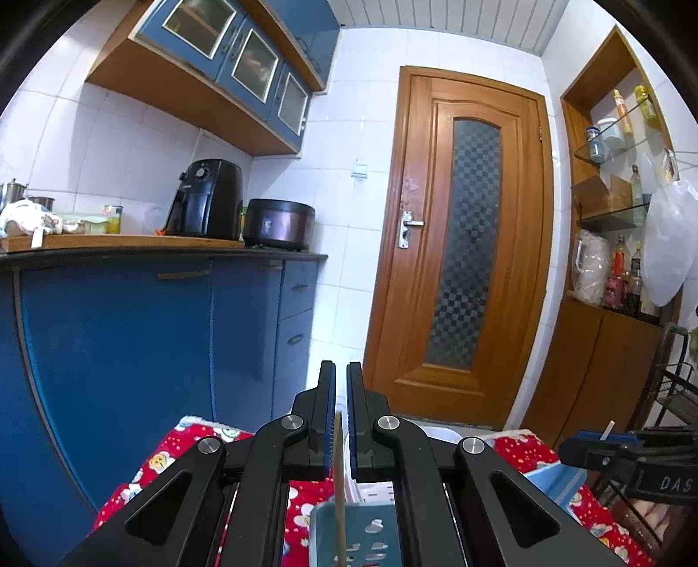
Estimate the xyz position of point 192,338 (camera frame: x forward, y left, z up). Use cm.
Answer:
(54.7, 36.6, -12.4)

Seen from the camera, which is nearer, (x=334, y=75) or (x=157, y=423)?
(x=157, y=423)

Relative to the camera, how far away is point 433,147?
1197 millimetres

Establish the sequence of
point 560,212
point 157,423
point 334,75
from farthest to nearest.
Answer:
1. point 334,75
2. point 560,212
3. point 157,423

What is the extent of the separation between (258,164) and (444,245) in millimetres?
1111

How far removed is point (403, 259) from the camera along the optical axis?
1.272 meters

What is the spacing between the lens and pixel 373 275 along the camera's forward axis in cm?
131.7

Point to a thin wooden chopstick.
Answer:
(338,494)

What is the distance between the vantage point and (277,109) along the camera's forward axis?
101.4 cm

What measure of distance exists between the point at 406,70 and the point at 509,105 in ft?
2.001

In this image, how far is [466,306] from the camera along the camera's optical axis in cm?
122.8

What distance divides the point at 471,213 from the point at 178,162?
1.341 metres

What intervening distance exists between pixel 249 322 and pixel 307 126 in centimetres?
113.4

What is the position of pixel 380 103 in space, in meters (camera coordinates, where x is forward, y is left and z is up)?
(1.233, -0.175, 0.984)

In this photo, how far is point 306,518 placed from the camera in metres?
0.192

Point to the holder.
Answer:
(356, 535)

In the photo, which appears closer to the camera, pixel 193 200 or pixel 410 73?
pixel 193 200

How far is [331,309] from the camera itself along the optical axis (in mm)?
1372

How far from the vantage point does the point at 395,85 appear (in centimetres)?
120.4
